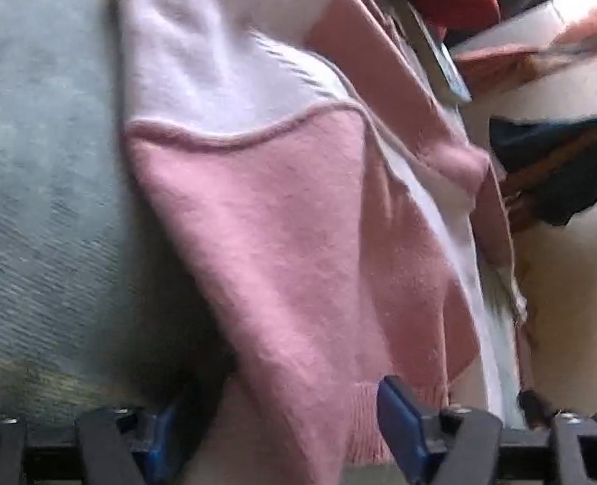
The spot at (149, 43) is how far from the camera? Tell me briefly. Roughly 6.5 inches.
The spot at (37, 342) and the spot at (513, 227): which one is nearer to the camera? Tell me briefly. Looks like the spot at (37, 342).
Say the depth of the spot at (178, 168). Tell me briefly. 6.2 inches from the camera.
What depth would a depth sensor at the camera report for the spot at (296, 198)? Tell me briefly. Roughly 7.1 inches from the viewpoint.
i need the depth for the spot at (422, 334)
Answer in a sentence. It's 10.9 inches away.
Find out if the spot at (484, 10) is farther than 70 inches from the camera
Yes or no? no
